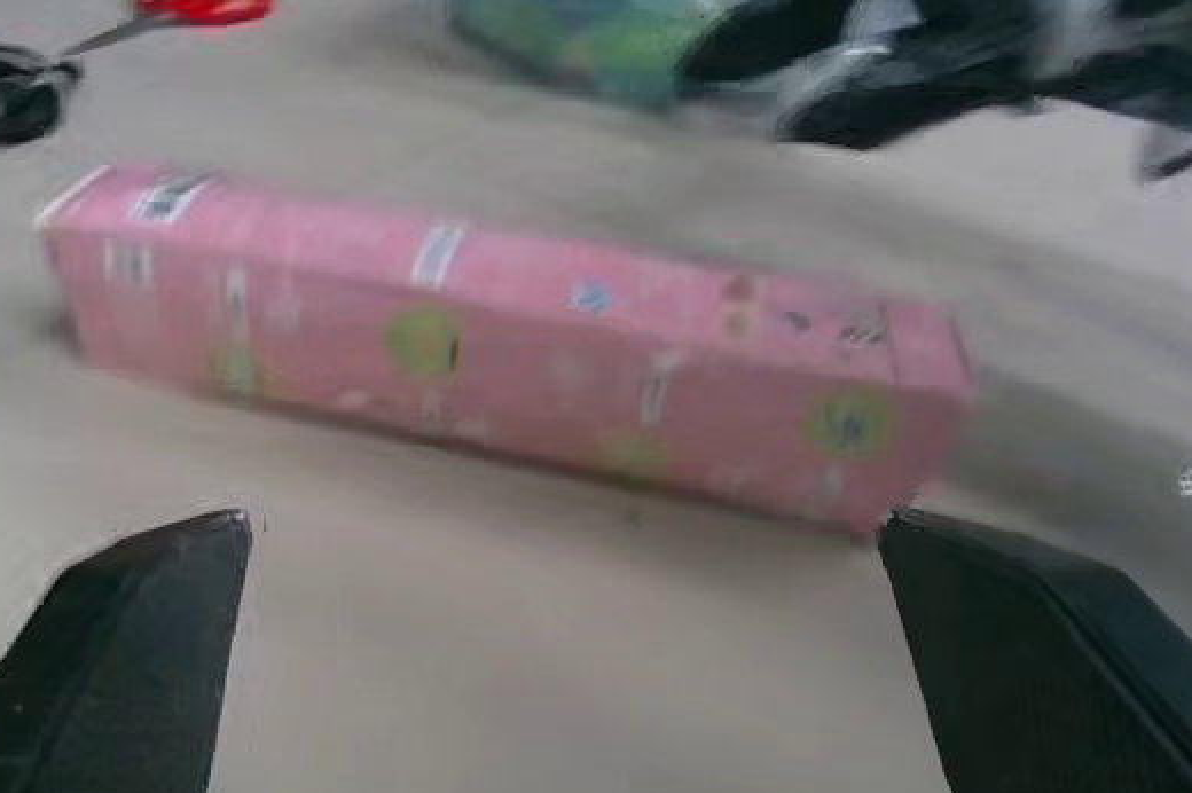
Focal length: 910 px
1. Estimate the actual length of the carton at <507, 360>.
around 26.6 centimeters
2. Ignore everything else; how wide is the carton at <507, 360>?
around 6.5 centimeters
